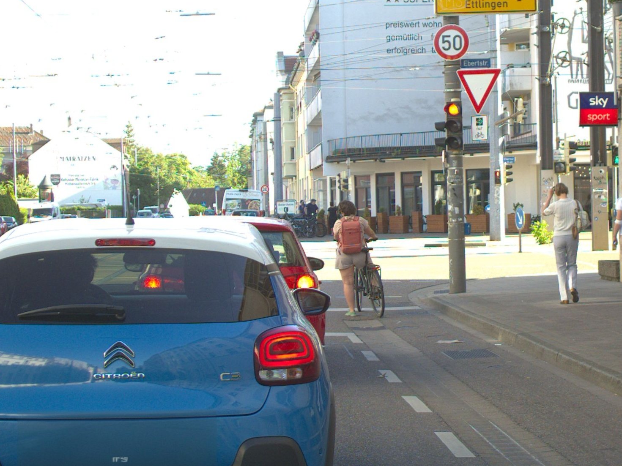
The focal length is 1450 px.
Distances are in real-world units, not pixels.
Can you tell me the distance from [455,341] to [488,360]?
2.30 meters

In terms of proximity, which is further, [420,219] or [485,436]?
[420,219]

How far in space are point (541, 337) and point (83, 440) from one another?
10.7 m

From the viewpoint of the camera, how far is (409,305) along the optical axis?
2335cm

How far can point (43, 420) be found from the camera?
541cm

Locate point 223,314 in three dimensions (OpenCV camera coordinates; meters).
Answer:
(-0.35, 0.32, 5.78)

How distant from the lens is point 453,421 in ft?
35.2

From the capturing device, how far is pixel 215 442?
543 centimetres

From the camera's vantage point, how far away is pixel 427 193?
237 feet

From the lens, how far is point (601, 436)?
9.76 metres

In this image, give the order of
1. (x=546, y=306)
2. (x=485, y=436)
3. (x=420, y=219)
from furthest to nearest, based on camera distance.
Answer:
1. (x=420, y=219)
2. (x=546, y=306)
3. (x=485, y=436)

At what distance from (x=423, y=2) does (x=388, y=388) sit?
63.4 meters

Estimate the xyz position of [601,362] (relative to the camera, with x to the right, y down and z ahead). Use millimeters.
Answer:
(2626, 1163, 13035)

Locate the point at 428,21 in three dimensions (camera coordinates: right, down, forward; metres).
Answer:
(6.04, -10.84, 74.54)

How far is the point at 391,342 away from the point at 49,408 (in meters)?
12.2

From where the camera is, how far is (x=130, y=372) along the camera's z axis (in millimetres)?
5456

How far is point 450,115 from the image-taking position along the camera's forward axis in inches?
2942

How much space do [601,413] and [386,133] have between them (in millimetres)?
64149

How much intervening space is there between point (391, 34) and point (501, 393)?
63468 mm

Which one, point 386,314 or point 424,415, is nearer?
point 424,415

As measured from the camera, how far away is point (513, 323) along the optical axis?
1753 cm

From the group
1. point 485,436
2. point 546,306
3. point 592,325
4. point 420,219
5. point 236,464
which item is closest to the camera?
point 236,464

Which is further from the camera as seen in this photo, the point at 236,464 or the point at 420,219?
the point at 420,219
